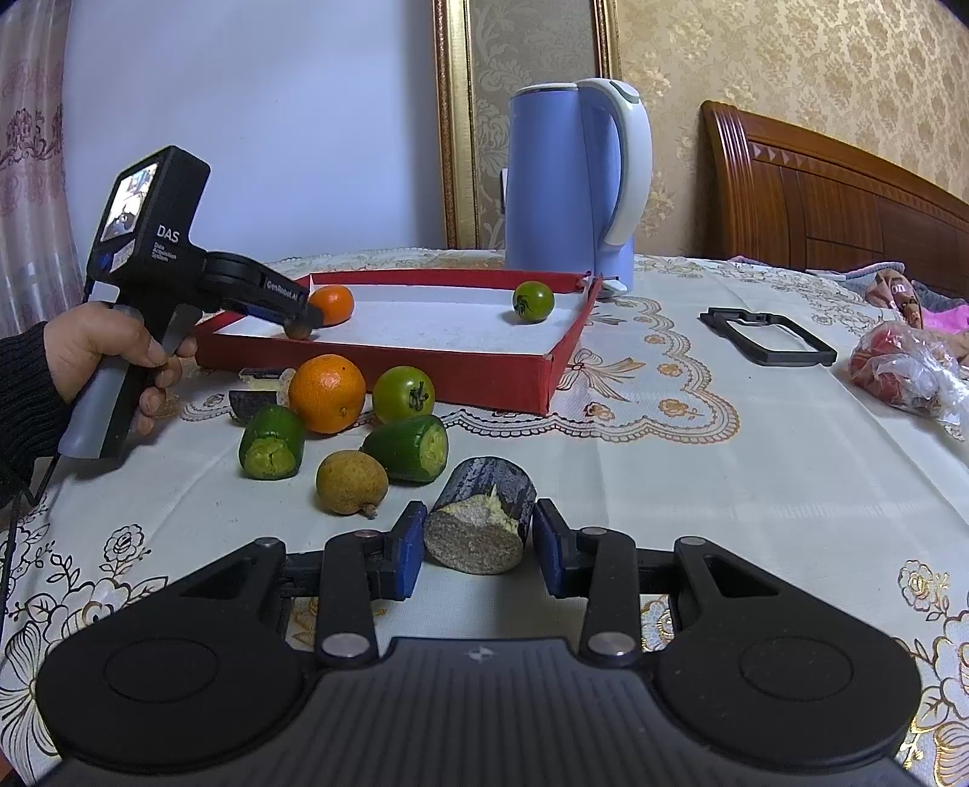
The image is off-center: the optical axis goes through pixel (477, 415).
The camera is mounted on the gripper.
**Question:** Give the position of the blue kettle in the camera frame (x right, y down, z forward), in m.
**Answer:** (0.101, -0.258, 0.386)

